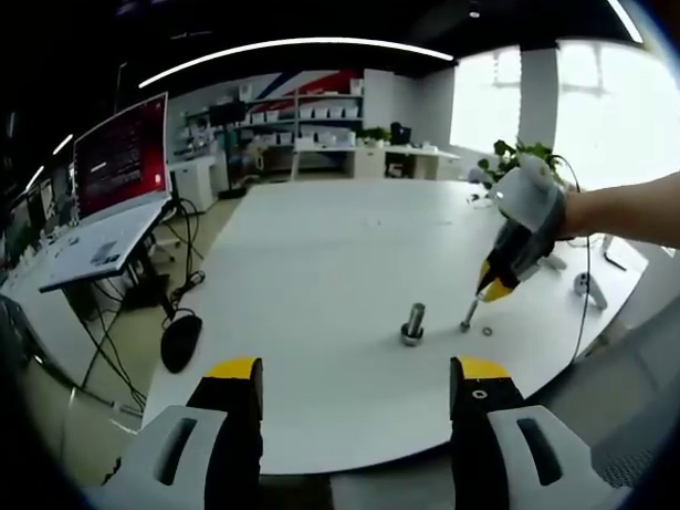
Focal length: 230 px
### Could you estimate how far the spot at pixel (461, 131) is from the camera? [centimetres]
~340.2cm

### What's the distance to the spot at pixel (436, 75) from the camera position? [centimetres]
~369.7cm

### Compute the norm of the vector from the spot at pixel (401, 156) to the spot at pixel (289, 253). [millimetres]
~3517mm

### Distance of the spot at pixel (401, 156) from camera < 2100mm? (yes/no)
no

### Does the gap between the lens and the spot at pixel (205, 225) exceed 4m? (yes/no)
no

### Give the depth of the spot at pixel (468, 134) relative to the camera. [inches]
~127.7in

